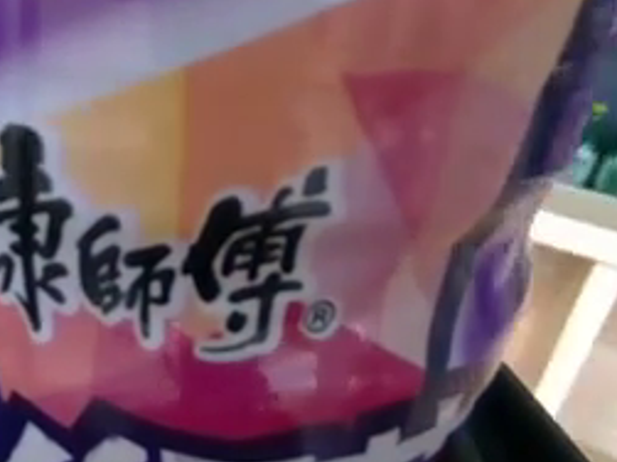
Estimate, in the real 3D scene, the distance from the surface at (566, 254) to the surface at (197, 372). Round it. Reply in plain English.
As the crow flies, the surface at (566, 254) to the surface at (197, 372) is 0.55 meters.
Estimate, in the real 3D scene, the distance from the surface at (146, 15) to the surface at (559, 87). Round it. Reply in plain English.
As the crow flies, the surface at (146, 15) to the surface at (559, 87) is 0.03 meters.
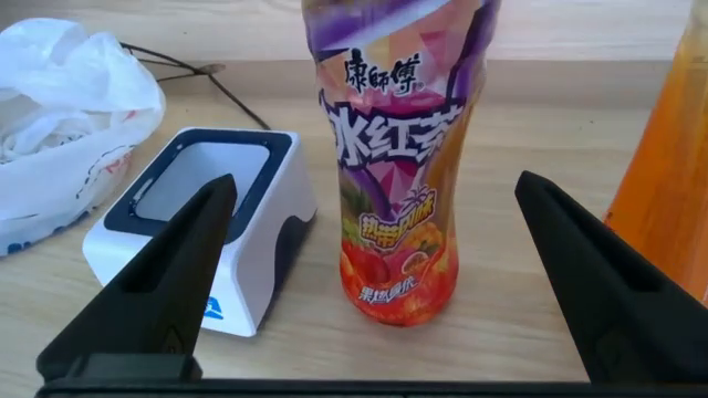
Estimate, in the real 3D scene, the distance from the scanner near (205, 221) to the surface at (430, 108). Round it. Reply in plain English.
As the crow flies, the scanner near (205, 221) to the surface at (430, 108) is 0.07 meters.
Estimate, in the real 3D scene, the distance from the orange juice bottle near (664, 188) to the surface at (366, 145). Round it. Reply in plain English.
As the crow flies, the orange juice bottle near (664, 188) to the surface at (366, 145) is 0.11 meters.
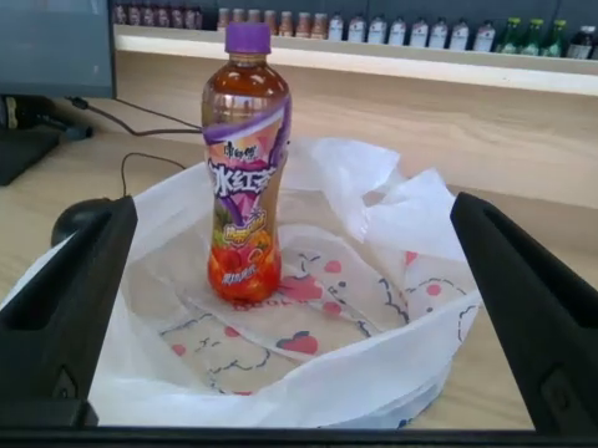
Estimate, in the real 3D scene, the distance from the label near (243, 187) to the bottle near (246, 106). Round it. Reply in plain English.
As the crow flies, the label near (243, 187) to the bottle near (246, 106) is 0.06 meters.
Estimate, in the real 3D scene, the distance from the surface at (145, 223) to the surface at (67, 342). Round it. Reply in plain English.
As the crow flies, the surface at (145, 223) to the surface at (67, 342) is 0.26 meters.
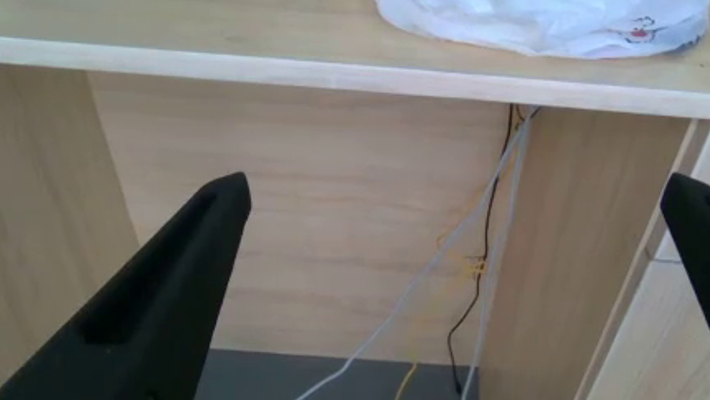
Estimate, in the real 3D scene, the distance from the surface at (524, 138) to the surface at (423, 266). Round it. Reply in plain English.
As the crow flies, the surface at (524, 138) to the surface at (423, 266) is 0.37 meters.
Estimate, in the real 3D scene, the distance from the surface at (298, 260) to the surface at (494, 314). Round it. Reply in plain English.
As the crow flies, the surface at (298, 260) to the surface at (494, 314) is 0.43 meters.
